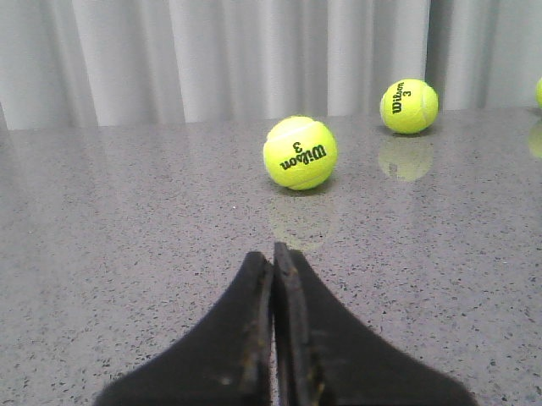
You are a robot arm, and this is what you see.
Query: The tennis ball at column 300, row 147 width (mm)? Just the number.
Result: 64
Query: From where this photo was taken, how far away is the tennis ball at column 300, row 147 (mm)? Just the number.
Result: 357
